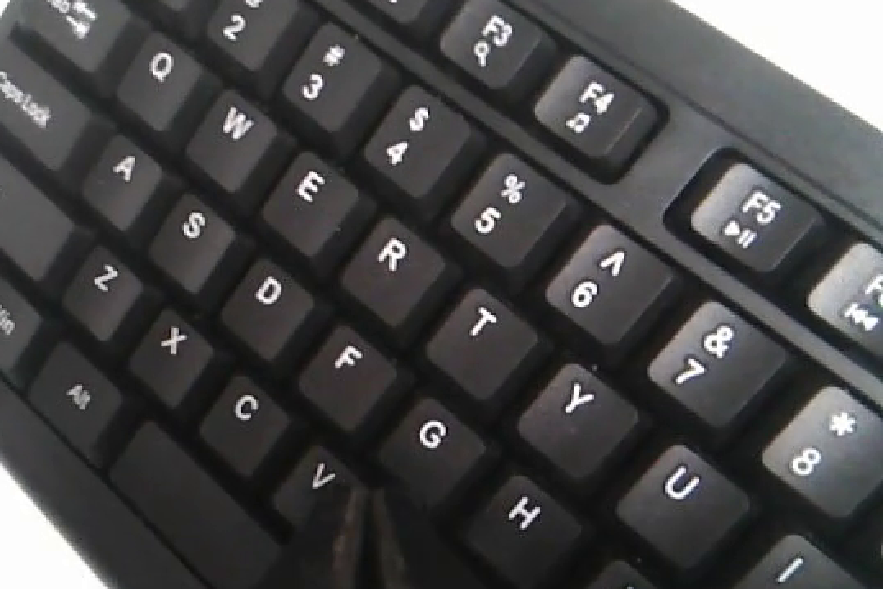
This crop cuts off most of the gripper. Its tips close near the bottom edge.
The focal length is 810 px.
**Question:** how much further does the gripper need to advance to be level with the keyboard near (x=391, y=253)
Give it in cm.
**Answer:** 3.2 centimeters

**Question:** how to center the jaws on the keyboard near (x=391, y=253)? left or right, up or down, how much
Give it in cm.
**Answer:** Right by 0.5 centimeters; up by 4.3 centimeters

